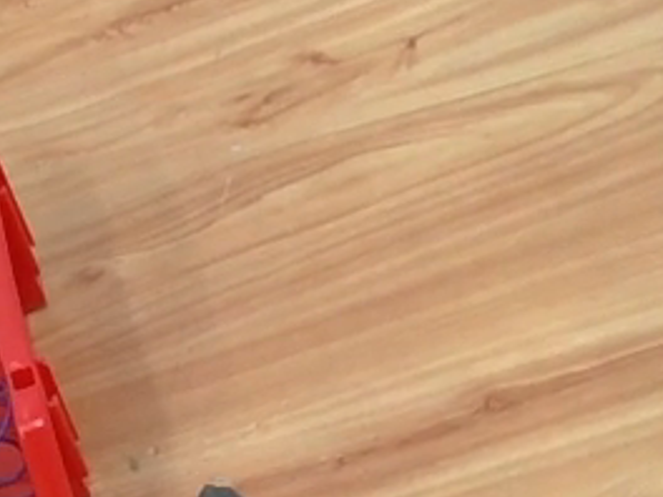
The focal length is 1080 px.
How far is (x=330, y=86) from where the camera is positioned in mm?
478

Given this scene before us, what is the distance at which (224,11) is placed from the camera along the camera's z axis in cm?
51.4

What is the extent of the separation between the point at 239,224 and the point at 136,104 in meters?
0.087

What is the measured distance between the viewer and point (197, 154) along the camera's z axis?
1.513ft

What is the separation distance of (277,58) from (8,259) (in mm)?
196

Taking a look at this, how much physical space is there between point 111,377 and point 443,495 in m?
0.125

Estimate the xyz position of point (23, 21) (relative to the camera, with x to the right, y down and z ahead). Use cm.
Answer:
(-15.0, -11.2, 52.3)

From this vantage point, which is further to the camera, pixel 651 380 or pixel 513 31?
pixel 513 31

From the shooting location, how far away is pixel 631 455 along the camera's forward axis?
0.368 m

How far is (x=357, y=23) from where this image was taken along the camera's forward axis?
502mm

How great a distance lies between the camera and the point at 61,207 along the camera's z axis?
0.448 metres

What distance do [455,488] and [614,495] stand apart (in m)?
0.047

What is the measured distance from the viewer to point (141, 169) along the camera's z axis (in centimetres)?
45.8

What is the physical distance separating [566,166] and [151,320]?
165 mm

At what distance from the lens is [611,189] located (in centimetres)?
43.5

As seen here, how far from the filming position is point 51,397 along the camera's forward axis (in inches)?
12.06

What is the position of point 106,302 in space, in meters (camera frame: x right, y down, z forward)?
(-0.087, 0.020, 0.416)

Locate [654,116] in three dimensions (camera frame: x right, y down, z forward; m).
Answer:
(0.116, -0.048, 0.455)

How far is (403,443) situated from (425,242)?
85mm
